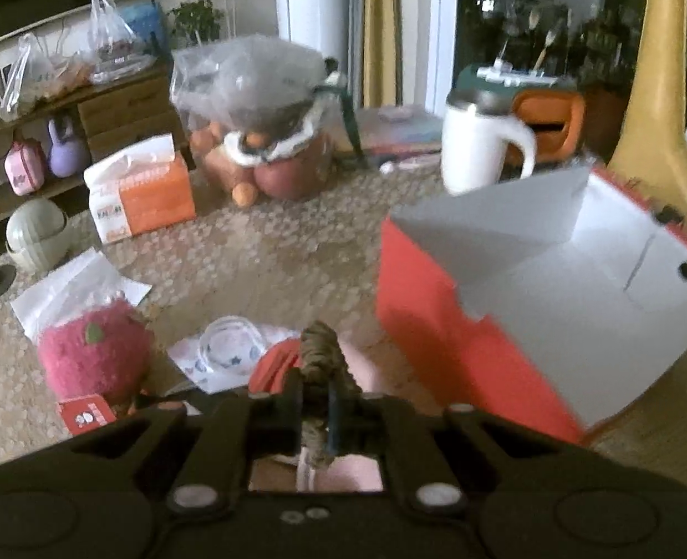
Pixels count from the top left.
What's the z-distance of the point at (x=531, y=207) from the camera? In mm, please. 383 millimeters or so.
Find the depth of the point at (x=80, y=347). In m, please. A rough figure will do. I'd say 0.24 meters.
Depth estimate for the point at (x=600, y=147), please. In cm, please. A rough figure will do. It's roughly 229 centimeters from the lens.
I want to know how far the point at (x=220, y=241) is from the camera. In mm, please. 464 millimeters from the camera.
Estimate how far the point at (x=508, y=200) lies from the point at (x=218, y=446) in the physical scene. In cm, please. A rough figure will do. 36 centimeters or so.
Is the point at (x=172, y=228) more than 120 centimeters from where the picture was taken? no
